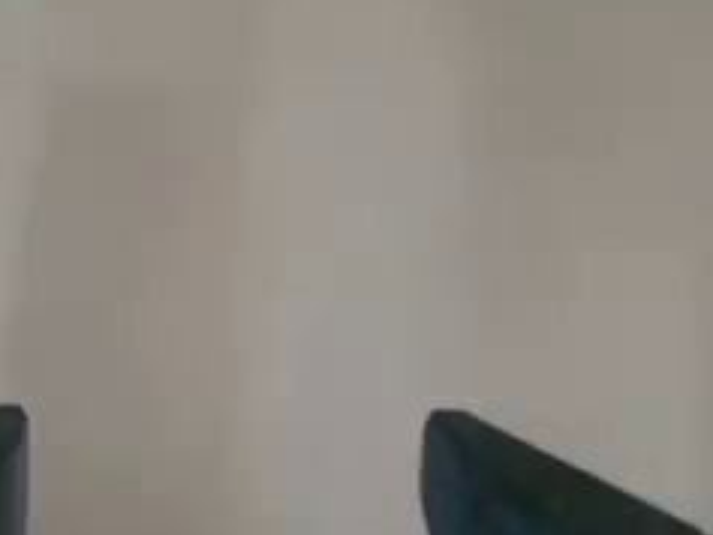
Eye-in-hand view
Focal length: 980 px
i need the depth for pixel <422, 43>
Estimated at 22.4 centimetres.
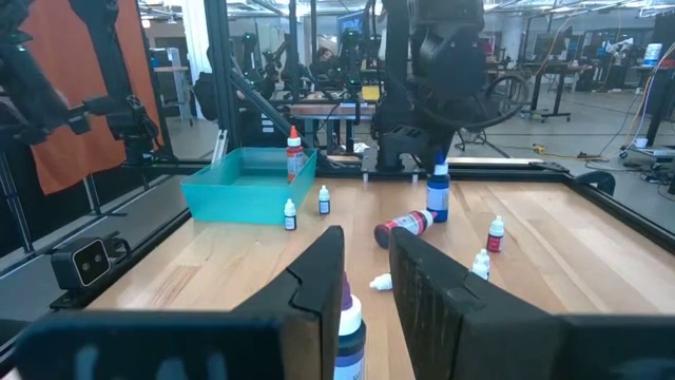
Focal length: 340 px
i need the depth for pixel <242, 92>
Estimated at 75.0 centimetres.
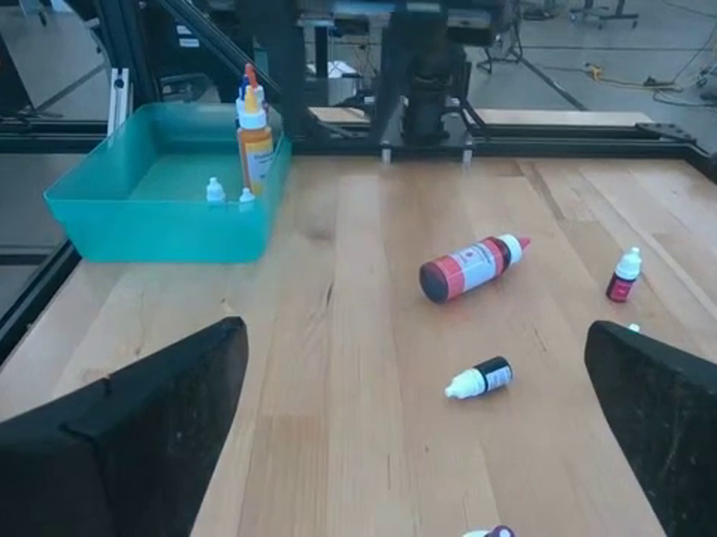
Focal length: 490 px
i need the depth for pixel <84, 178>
Estimated at 46.1 centimetres.
